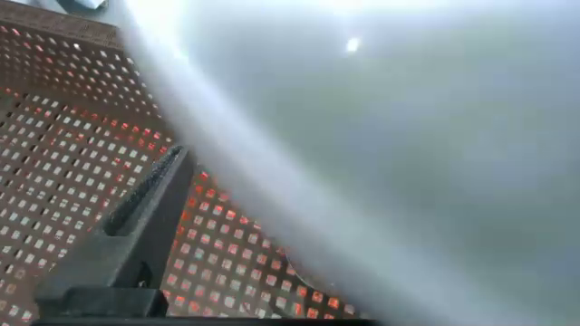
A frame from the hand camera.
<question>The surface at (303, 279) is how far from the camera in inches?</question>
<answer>Its depth is about 8.1 inches.</answer>
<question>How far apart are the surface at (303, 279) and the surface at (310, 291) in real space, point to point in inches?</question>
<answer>Best guess: 0.4 inches.</answer>
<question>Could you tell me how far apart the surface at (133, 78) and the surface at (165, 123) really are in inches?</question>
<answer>Close to 1.8 inches.</answer>
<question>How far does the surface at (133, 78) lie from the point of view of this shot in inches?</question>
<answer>About 8.6 inches from the camera.</answer>
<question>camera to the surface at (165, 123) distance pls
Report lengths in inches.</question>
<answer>Close to 9.9 inches.</answer>
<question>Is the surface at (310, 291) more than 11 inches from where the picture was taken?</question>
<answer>nope</answer>
